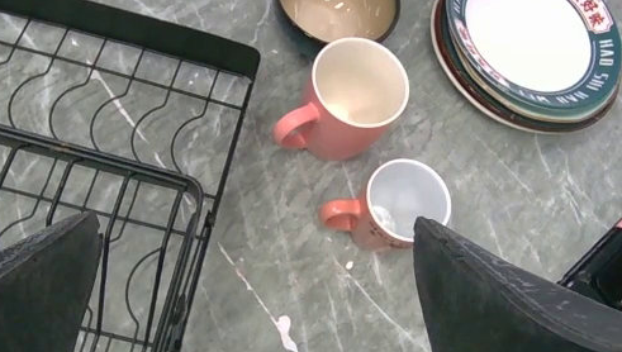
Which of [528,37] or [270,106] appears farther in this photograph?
[528,37]

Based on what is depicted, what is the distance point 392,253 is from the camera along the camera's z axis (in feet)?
1.666

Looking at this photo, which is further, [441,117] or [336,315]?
[441,117]

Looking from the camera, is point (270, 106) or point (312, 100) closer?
point (312, 100)

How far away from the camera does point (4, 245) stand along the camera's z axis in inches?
16.83

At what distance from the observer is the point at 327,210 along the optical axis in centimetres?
43.7

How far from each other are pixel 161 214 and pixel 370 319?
0.203 meters

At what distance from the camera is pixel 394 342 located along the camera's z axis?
1.576ft

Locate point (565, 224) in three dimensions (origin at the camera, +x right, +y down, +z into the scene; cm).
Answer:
(25.4, 4.9, 56.5)

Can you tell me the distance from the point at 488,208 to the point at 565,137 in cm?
13.5

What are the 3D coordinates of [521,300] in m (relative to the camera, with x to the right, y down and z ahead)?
(0.034, 0.020, 0.090)

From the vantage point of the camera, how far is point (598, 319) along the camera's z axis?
0.083 m

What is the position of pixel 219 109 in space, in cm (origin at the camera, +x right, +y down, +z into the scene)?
(-8.8, -6.4, 51.7)

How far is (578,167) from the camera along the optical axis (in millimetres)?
595

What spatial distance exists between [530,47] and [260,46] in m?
0.284

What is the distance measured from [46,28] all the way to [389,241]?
35.9cm

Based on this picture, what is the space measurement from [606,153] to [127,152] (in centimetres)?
50.1

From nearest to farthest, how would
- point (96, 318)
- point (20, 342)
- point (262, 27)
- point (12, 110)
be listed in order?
point (20, 342)
point (96, 318)
point (12, 110)
point (262, 27)

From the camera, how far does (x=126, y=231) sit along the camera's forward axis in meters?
0.456

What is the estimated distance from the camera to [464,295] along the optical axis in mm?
110

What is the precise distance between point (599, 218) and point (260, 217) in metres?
0.352

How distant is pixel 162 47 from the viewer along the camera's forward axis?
48.9 cm

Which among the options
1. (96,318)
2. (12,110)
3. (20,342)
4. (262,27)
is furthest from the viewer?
(262,27)
